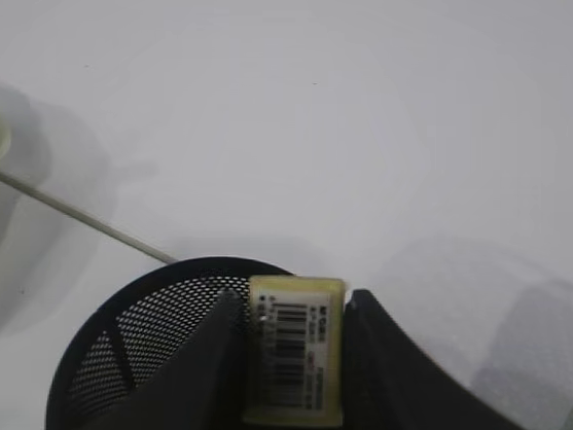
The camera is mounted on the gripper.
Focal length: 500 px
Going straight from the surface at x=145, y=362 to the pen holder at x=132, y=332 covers 2.3 cm.
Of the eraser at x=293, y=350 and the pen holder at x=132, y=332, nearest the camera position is the eraser.
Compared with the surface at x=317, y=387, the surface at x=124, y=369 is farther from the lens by 6.2 cm.
